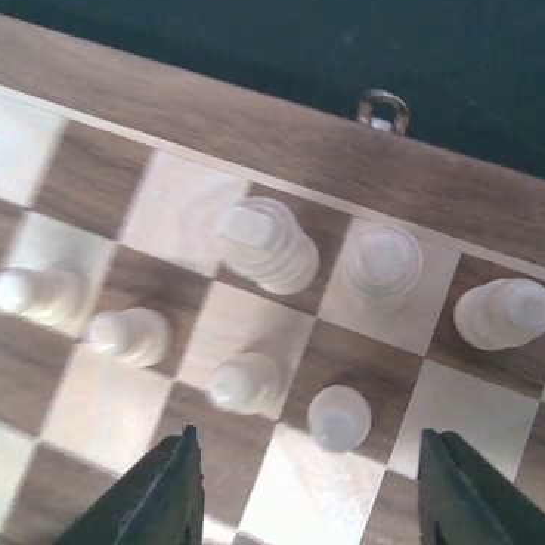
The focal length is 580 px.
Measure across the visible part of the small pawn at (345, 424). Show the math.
Real size ≈ 1.6 cm
Edges: (316, 395), (363, 442)
Size in the image = √((363 − 316)² + (442 − 395)²) = 66 px
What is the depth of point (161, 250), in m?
0.17
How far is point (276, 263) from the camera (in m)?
0.12
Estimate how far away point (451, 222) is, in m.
0.16
